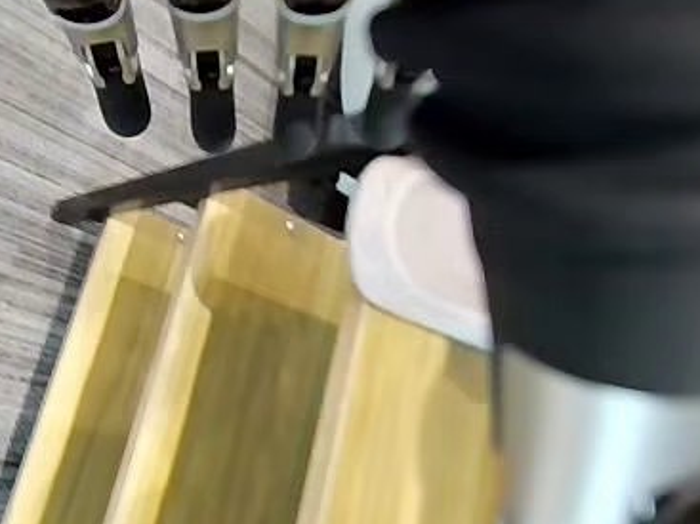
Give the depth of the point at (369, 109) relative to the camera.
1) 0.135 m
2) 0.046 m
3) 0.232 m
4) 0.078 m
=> 1
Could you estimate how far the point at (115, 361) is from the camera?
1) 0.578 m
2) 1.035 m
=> 1
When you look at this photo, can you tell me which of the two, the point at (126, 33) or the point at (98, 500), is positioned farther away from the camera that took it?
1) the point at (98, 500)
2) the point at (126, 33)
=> 1
